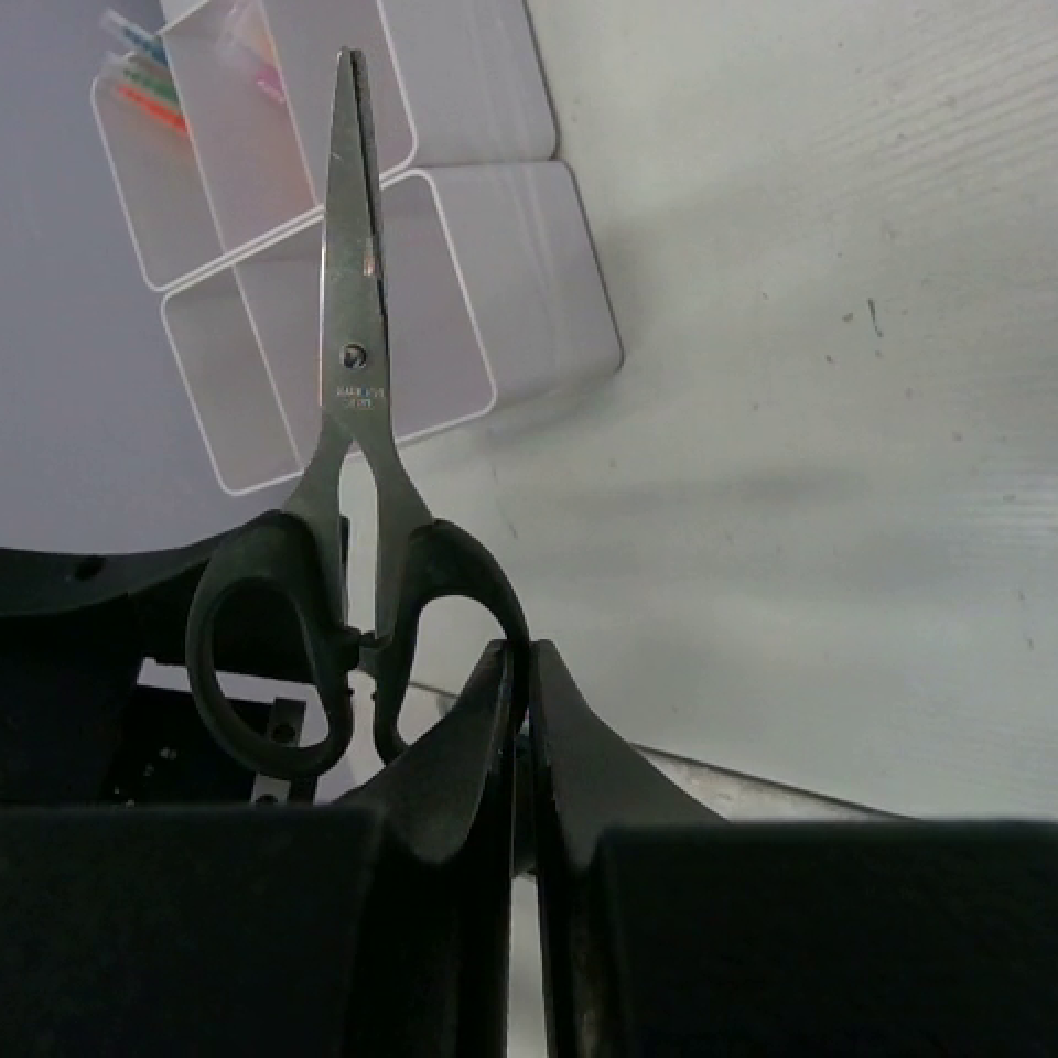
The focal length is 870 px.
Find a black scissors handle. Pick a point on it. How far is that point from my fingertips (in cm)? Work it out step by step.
Where the fingertips would meet: at (525, 647), depth ~ 14.9 cm
Black scissors handle: at (267, 556), depth ~ 13.5 cm
Ahead = object depth - fingertip depth = 13.5 - 14.9 = -1.4 cm
Right of the fingertips ~ -4.0 cm
Down from the fingertips ~ -1.6 cm
Straight-line distance = sqrt(ahead**2 + right**2 + down**2) = sqrt((-1.4)**2 + (-4.0)**2 + (-1.6)**2) = 4.5 cm
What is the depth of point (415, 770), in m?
0.091
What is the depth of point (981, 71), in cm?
22.9
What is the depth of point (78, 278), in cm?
62.3
